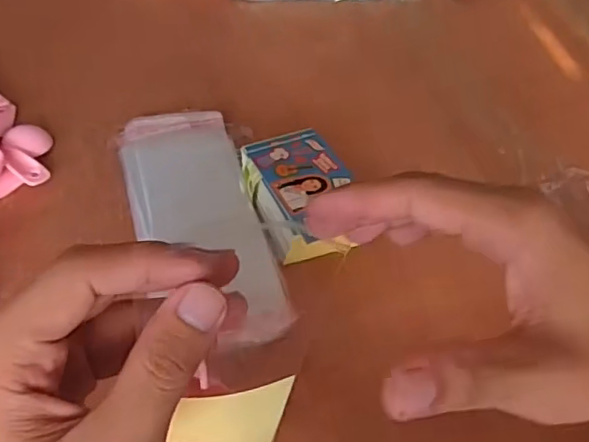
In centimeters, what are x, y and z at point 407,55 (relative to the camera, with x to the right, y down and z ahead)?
(12.5, -18.3, 61.9)

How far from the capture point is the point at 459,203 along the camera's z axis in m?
0.206

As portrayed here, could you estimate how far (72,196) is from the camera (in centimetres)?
43.5

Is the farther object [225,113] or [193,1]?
[193,1]

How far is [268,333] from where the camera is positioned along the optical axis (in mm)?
354

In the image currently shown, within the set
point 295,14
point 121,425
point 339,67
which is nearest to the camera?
point 121,425

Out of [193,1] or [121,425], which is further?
[193,1]

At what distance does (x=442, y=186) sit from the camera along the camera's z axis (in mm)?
210

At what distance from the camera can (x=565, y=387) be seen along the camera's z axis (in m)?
0.179

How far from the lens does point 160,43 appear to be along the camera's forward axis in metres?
0.598

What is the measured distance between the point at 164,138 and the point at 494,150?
0.972 ft

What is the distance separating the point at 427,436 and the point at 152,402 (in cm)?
19.9

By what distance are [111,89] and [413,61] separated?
314 millimetres

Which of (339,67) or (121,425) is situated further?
(339,67)

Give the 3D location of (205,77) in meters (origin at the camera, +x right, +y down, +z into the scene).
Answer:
(-0.087, -0.142, 0.563)

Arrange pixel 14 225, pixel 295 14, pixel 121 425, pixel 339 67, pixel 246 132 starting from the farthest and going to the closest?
pixel 295 14, pixel 339 67, pixel 246 132, pixel 14 225, pixel 121 425

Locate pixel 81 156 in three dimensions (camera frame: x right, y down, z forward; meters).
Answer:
(-0.172, -0.052, 0.467)

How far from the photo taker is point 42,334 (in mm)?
173

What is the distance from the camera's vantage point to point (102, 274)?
18.0 centimetres

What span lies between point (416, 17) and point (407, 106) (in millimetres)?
182

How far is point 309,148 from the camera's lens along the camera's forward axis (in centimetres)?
43.4

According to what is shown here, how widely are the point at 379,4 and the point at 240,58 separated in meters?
0.212

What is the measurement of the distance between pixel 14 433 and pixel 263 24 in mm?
549
